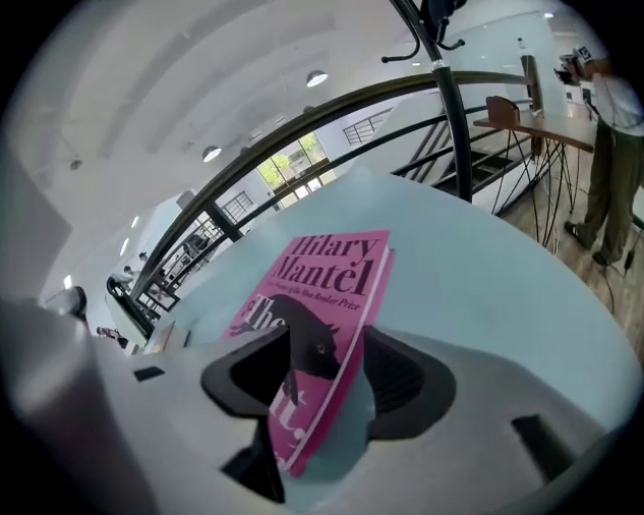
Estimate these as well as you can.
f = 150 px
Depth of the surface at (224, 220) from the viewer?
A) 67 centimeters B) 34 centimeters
A
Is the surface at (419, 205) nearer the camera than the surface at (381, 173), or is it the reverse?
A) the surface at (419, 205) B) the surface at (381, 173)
A
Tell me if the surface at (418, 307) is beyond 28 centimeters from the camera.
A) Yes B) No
B
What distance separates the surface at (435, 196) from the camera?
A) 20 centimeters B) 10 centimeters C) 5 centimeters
A
